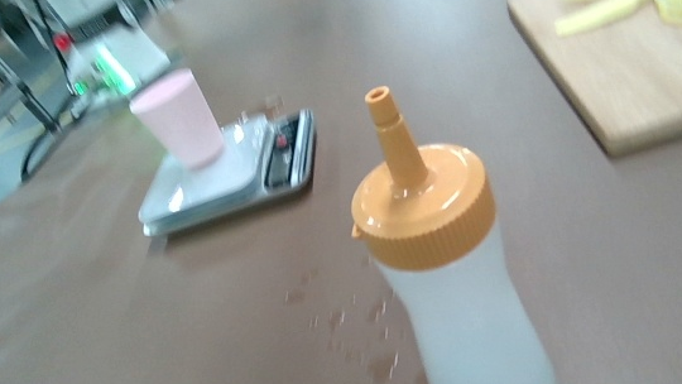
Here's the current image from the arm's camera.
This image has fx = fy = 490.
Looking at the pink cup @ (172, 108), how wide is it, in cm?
6.4 cm, roughly.
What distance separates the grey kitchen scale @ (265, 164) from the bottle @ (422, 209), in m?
Roughly 0.386 m in a straight line.
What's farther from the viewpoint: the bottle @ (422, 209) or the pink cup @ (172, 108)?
That would be the pink cup.
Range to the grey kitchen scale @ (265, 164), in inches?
Somewhere near 20.7 in.
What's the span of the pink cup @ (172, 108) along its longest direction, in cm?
close to 11.0 cm
